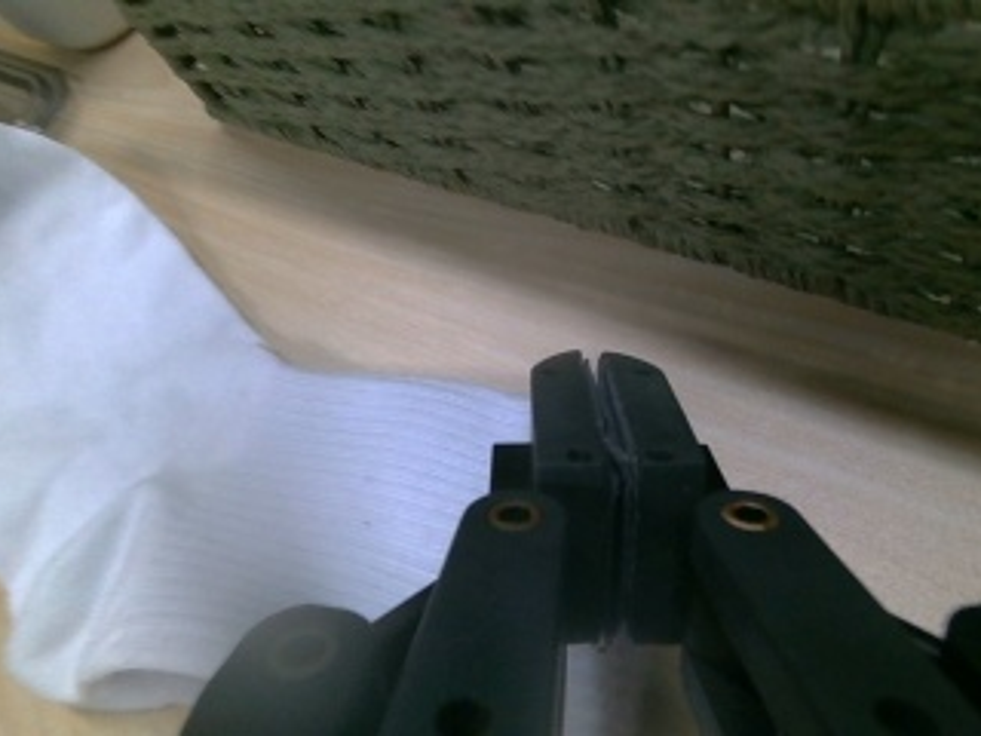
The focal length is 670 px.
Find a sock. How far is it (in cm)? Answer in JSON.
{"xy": [114, 381], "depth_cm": 18.3}
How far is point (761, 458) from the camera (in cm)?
13.1
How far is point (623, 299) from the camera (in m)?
0.16
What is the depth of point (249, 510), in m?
0.15
